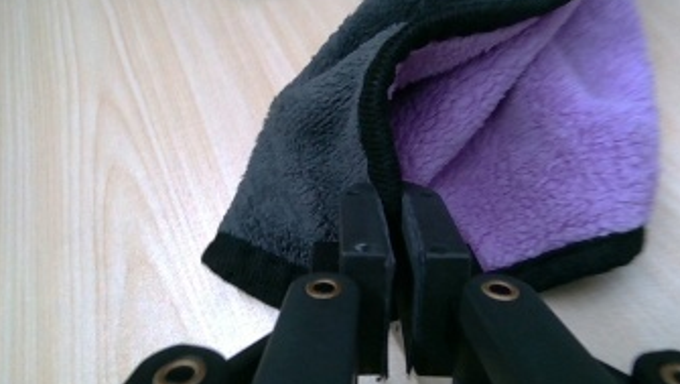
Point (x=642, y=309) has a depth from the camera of 10.8 centimeters.
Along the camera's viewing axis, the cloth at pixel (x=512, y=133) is 12.5 centimeters out.
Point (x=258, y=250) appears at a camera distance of 11.4 centimeters.
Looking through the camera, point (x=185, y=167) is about 16.0 centimeters away.
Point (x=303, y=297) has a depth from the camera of 6.7 centimeters.
